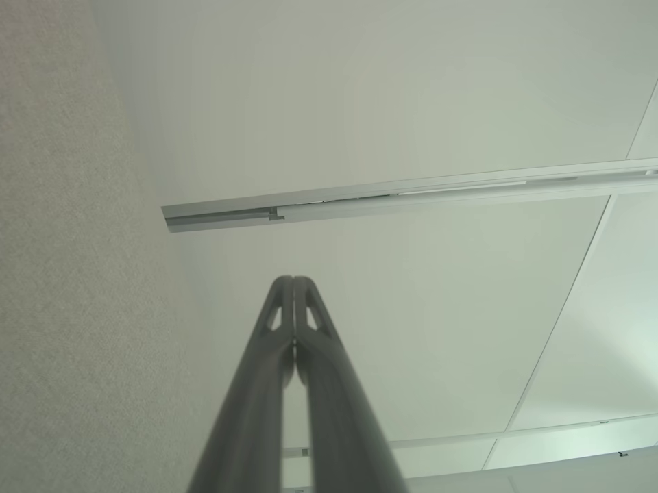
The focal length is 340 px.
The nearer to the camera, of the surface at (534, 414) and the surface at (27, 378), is the surface at (27, 378).
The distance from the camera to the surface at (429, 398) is 1.175 meters.
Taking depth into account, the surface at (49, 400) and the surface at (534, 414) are 1.584 meters apart.
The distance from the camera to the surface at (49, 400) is 0.162 meters.
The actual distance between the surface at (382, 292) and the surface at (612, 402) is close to 1.160 meters.
